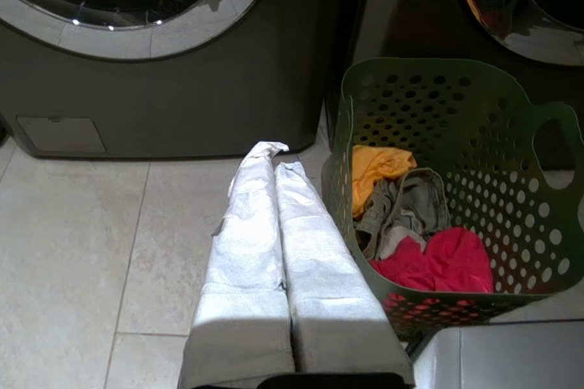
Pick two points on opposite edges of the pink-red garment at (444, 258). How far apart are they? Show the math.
Real size ~ 15.3 cm
Edges: (387, 257), (488, 260)
Apparent size = sqrt((488 - 387)**2 + (260 - 257)**2) = 101 px
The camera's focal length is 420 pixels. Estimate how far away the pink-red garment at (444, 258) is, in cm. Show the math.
Distance = focal length * real size / apparent size = 420 * 15.3 / 101 = 63.6 cm
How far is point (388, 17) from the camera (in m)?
0.656
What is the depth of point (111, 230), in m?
0.879
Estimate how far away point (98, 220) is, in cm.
89.4
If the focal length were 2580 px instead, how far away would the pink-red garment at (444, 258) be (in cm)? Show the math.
Distance = focal length * real size / apparent size = 2580 * 15.3 / 101 = 390.8 cm
